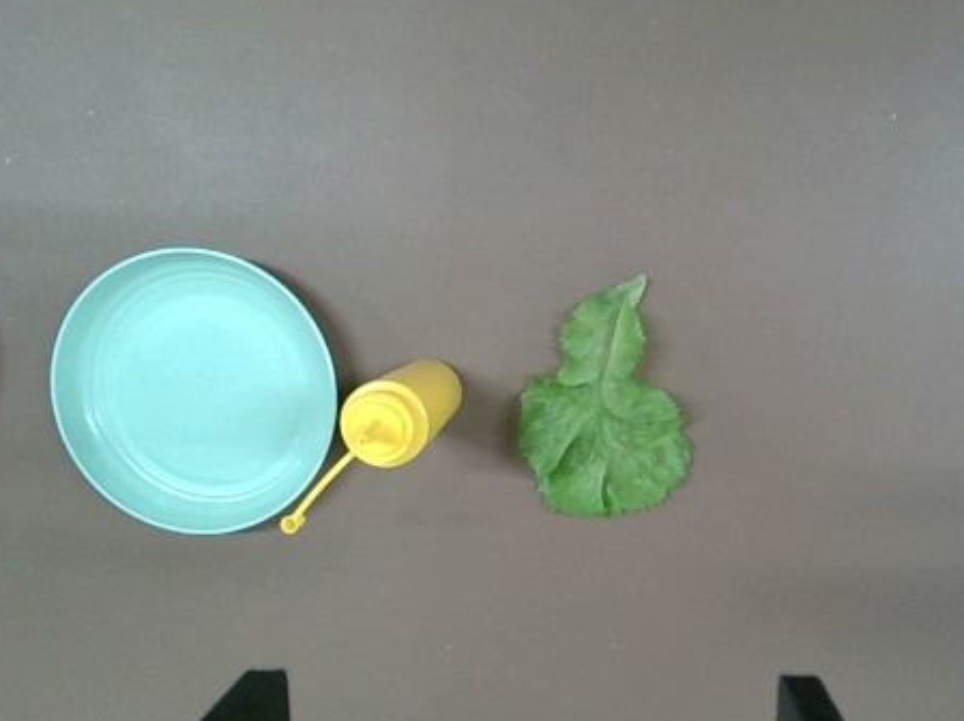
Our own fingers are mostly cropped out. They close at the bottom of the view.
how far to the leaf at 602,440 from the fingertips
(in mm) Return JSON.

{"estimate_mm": 415}

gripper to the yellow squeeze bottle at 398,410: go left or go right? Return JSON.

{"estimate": "left"}

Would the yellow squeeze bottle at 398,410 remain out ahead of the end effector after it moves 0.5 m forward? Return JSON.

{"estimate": false}

